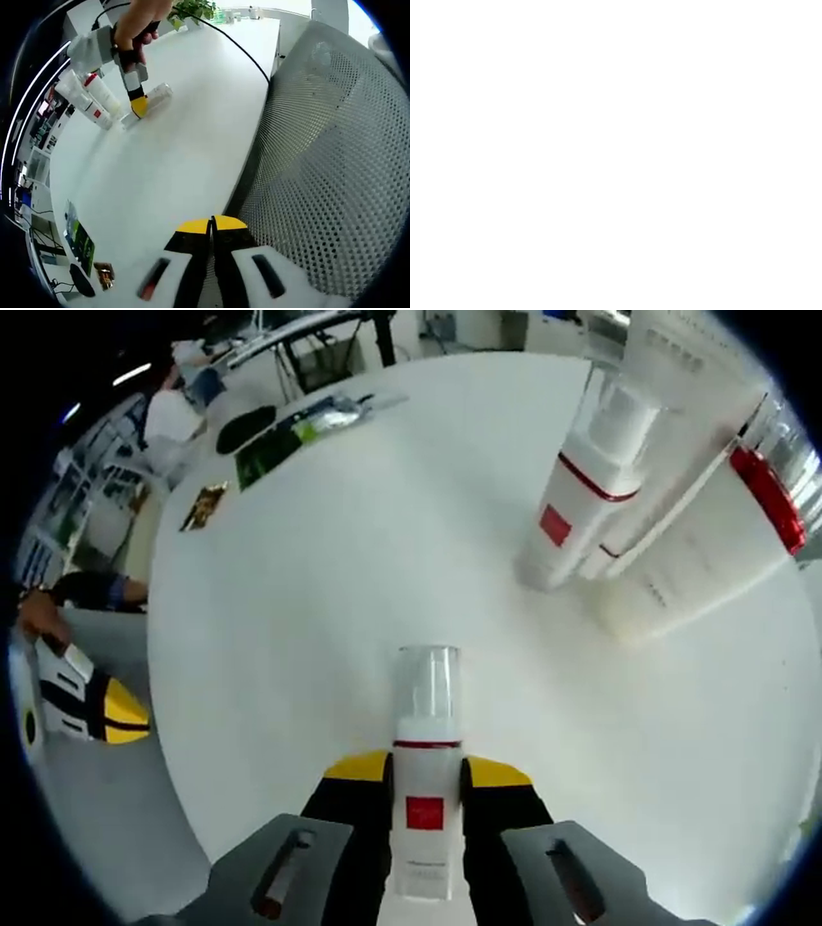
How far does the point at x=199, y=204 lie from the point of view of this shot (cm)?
14.3
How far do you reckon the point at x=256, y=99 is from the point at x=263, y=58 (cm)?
18.3
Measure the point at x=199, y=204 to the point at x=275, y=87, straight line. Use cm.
21.4
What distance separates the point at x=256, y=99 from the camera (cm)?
19.6
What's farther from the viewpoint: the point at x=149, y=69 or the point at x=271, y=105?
point at x=149, y=69
